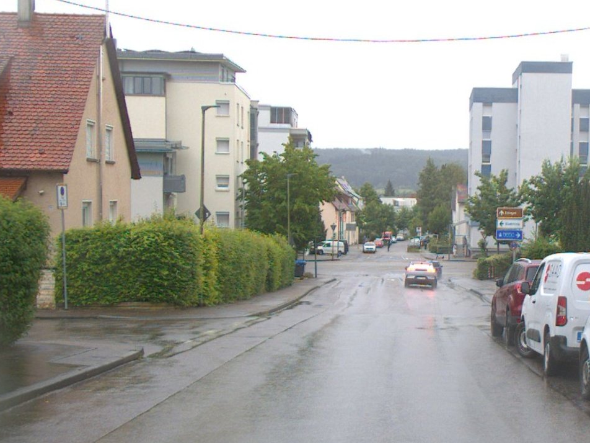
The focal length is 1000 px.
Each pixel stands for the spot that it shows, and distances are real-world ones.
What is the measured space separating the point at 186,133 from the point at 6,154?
46.4m

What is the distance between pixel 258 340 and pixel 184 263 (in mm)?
10285

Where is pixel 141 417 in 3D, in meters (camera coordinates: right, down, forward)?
(-1.57, 1.93, 10.53)

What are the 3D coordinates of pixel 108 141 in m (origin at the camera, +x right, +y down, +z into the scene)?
(-6.73, -2.74, 37.80)

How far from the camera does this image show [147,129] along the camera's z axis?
7691 cm

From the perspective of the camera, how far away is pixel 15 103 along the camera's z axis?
33791mm

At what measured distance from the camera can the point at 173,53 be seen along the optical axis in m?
78.7

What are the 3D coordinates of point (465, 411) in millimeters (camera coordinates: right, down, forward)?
(1833, 1951, 10648)

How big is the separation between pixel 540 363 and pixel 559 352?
2094 millimetres

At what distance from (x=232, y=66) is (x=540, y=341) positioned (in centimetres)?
6688

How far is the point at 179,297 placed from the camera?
3047cm

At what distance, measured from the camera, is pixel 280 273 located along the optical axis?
49.2 meters

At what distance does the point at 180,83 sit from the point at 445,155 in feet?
107

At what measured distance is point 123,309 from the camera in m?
29.5

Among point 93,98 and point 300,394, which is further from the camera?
point 93,98

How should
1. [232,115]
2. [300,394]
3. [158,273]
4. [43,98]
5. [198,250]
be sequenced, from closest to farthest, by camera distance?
[300,394], [158,273], [198,250], [43,98], [232,115]

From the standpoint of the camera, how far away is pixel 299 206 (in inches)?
3008

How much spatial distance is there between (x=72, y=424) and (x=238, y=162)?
70.2 metres

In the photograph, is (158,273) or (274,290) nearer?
(158,273)

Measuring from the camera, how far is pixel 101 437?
9303mm

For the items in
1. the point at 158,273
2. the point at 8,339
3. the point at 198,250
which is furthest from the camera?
the point at 198,250

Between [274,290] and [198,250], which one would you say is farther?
[274,290]

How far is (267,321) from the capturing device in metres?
27.1
